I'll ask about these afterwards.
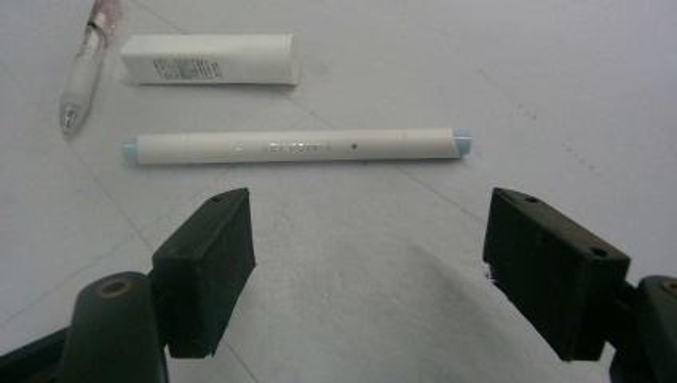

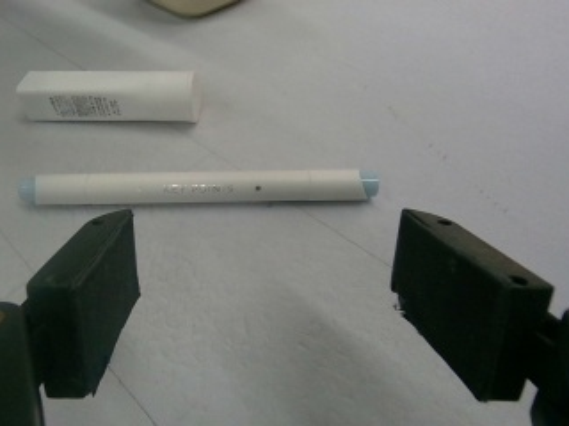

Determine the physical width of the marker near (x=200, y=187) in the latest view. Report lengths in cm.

1.2 cm

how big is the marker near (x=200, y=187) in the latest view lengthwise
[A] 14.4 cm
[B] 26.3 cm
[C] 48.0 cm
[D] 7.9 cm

A

